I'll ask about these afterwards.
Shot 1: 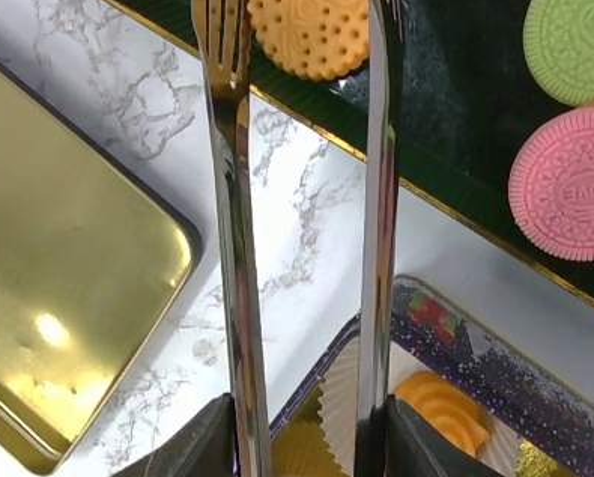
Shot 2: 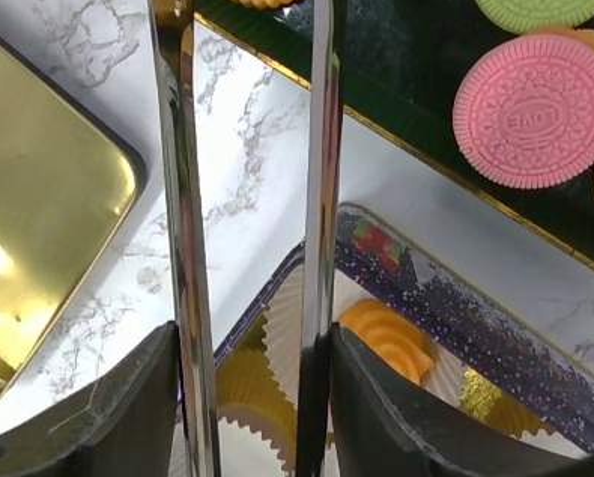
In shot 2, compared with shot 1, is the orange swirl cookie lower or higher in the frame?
higher
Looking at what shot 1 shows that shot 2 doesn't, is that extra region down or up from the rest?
up
